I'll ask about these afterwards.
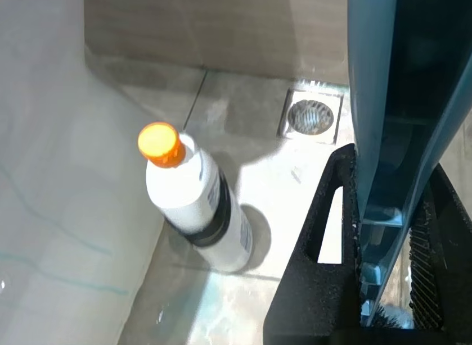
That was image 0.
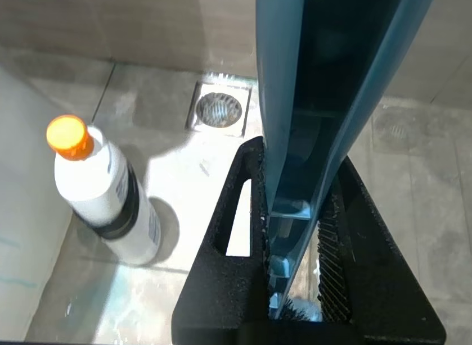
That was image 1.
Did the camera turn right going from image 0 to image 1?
Yes

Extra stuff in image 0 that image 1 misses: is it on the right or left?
Left

